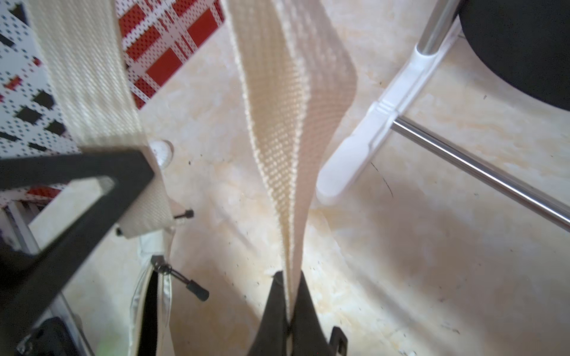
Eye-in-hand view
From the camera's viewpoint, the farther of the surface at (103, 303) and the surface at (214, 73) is the surface at (214, 73).
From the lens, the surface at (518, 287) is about 198 mm away.
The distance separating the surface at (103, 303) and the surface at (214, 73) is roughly 354 mm.
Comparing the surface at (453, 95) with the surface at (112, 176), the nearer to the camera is the surface at (112, 176).
